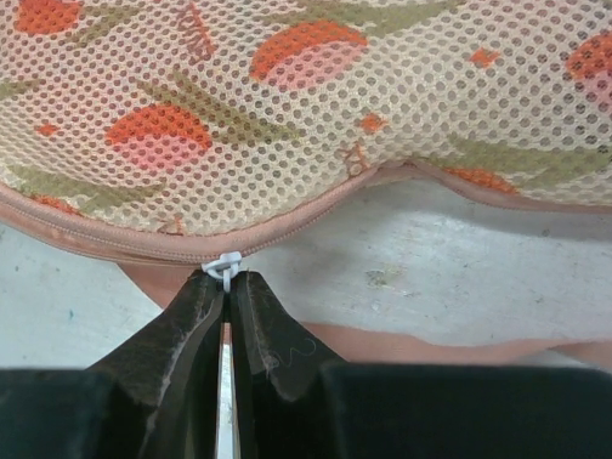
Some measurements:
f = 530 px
Which is closest to the camera between the point at (295, 119) and the point at (270, 357)? Tell me briefly. The point at (270, 357), by the look of it.
Looking at this photo, what's the depth of the point at (395, 228)? (in cm) Tell me briefly. About 17.7cm from the camera.
From the camera, how far is the point at (187, 364)? (in cm) Tell me briefly. Approximately 8.0cm.
Find the real distance, not the image one, between the point at (395, 228) and the point at (489, 357). (in cm) Tell me briefly. 4.8cm
nearer the camera? the point at (260, 366) or the point at (489, 357)
Tell me briefly. Going with the point at (260, 366).
